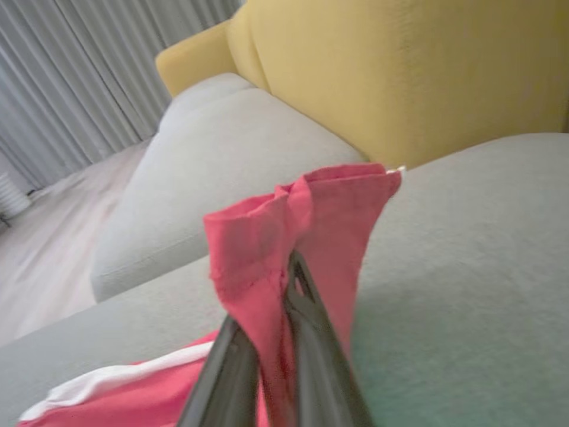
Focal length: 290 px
For the surface at (401, 211) versus the surface at (69, 110), closer to the camera is the surface at (401, 211).
Comparing how far the surface at (229, 337) and the surface at (34, 26) are from the camera, the nearer is the surface at (229, 337).
Looking through the camera, the surface at (3, 70) is about 274 centimeters away.
Checking the surface at (32, 41) against the surface at (261, 26), the one with less depth is the surface at (261, 26).
The Euclidean distance from the surface at (3, 70) to the surface at (34, 26) measures 54 centimeters.
